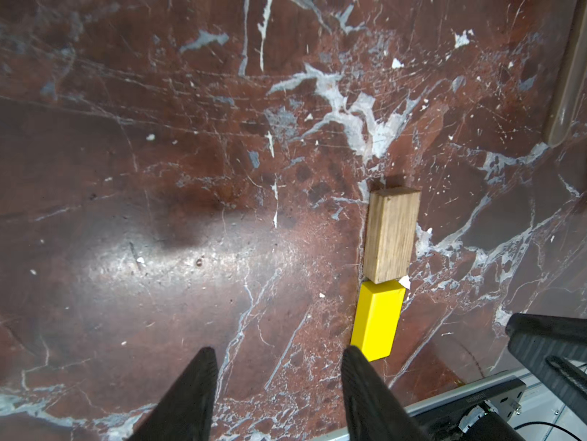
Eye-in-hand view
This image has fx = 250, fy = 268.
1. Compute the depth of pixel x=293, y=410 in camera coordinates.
approx. 8.2 in
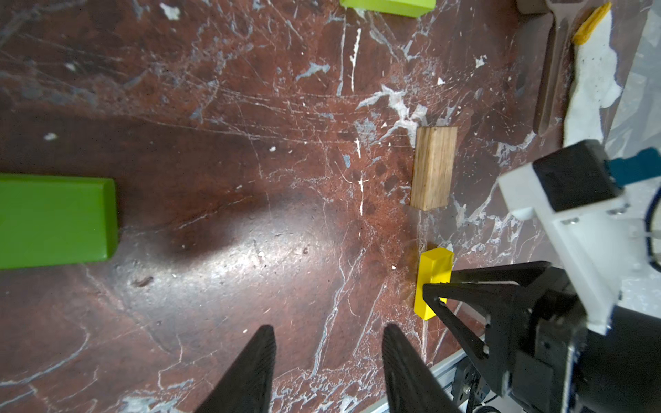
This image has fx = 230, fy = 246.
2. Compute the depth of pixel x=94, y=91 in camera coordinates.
approx. 3.6 in
